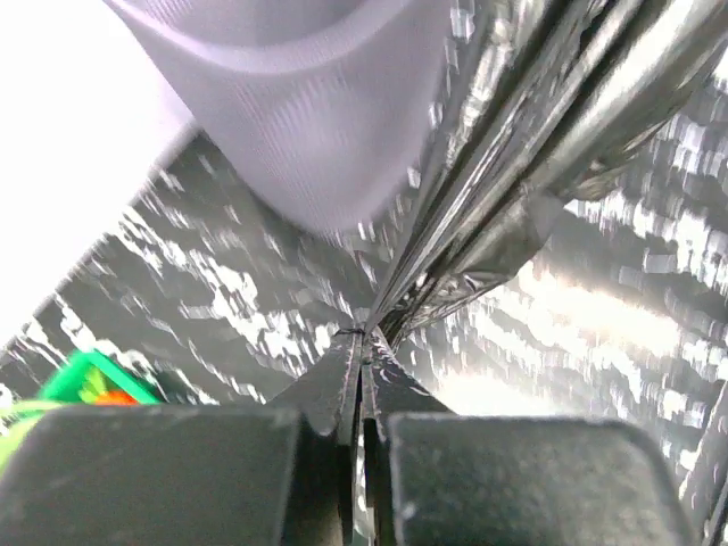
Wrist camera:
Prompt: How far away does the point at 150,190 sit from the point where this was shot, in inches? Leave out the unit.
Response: 22.7

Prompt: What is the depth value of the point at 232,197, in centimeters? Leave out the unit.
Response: 56.5

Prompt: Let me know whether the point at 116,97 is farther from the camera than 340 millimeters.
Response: Yes

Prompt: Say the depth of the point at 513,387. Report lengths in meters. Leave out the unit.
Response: 0.470

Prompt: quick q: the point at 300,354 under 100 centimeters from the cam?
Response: Yes

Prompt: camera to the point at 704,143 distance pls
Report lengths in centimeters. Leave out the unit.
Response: 54.4

